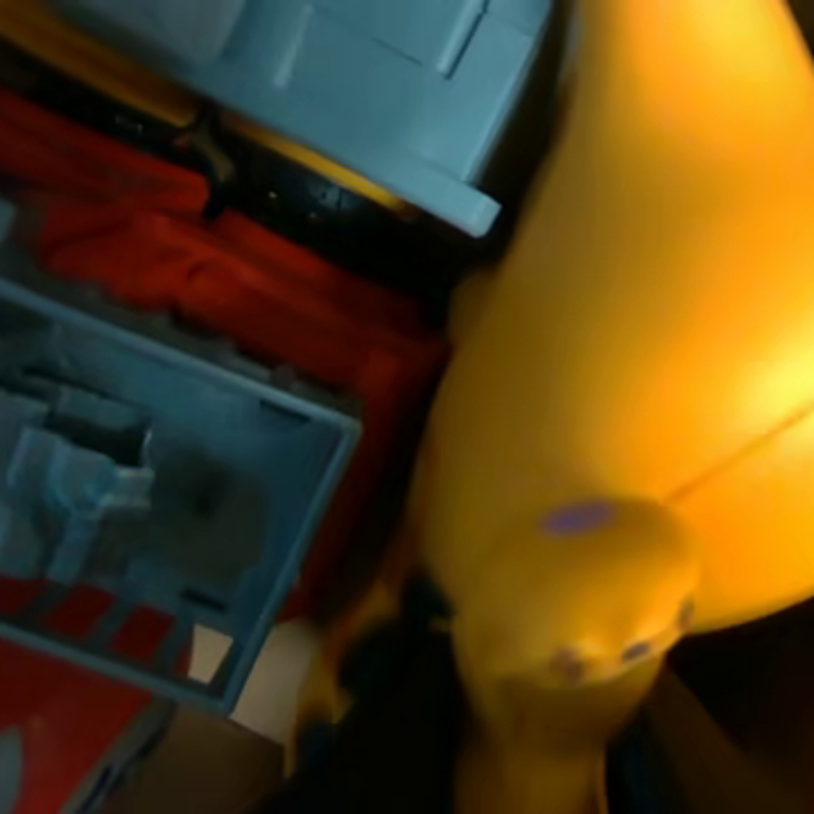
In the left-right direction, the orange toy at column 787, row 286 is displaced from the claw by 1.1 in to the right.
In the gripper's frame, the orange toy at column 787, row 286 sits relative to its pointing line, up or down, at 2.0 in up.
